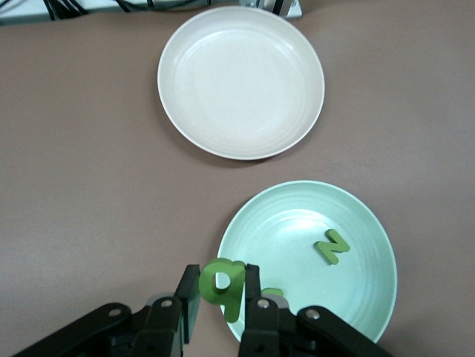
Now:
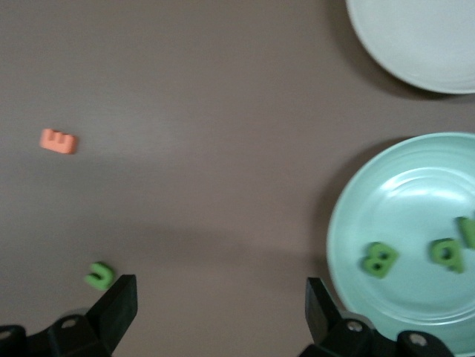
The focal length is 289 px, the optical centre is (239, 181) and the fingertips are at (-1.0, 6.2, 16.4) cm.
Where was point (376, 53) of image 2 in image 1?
[205, 145]
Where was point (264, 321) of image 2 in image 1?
out of view
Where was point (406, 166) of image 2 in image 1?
[262, 218]
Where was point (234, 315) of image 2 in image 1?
out of view
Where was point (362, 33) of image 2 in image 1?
[187, 135]
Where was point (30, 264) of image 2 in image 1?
out of view
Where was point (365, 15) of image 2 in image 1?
[186, 120]
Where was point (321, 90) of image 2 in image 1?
[175, 182]
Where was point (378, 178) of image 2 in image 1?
[244, 236]
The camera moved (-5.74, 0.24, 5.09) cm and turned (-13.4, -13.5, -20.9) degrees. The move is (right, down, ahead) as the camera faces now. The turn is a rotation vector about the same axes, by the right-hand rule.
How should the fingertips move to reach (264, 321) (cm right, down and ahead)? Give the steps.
Same point in image 1: out of view, so can't triangulate
Estimated depth ≈ 29.3 cm
Right of the camera = (x - centre x) × depth / focal length = (264 - 239) × 29.3 / 289 = 2.5 cm
Down from the camera = (y - centre y) × depth / focal length = (321 - 181) × 29.3 / 289 = 14.2 cm
From the fingertips = (right, down, depth) - fingertips = (2.5, 14.2, 29.3) - (-1.0, 6.2, 16.4) = (3.5, 8.0, 12.9) cm
Between the fingers? no
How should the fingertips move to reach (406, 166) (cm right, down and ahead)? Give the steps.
Same point in image 1: (262, 218)
Lens distortion: small
Corrected for the turn = (262, 218) rotated by (13.4, 13.5, 20.9) degrees = (328, 170)
Shift in x = 328 - 406 = -78 px
Pixels from centre = 328 - 239 = 89 px
Depth = (focal length × move right - pixels from centre × move ahead) / shift = (289 × (-5.74) - 89 × 5.09) / (-78) = (-1658.86 - 453.01) / (-78) = -2111.87 / (-78) = 27.1 cm
Right of the camera = (x - centre x) × depth / focal length = (406 - 239) × 27.1 / 289 = 15.7 cm
Down from the camera = (y - centre y) × depth / focal length = (166 - 181) × 27.1 / 289 = -1.4 cm
From the fingertips = (right, down, depth) - fingertips = (15.7, -1.4, 27.1) - (-1.0, 6.2, 16.4) = (16.7, -7.6, 10.7) cm
Between the fingers? no
